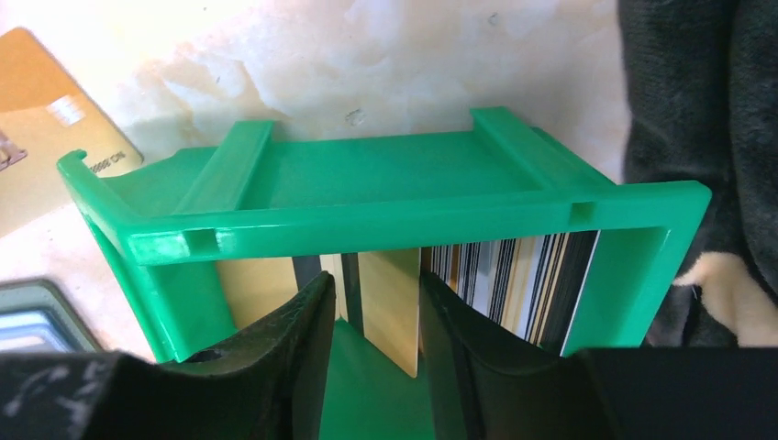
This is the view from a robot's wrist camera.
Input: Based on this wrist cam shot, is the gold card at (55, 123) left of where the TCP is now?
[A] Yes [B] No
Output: A
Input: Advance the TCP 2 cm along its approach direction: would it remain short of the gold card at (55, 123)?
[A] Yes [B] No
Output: A
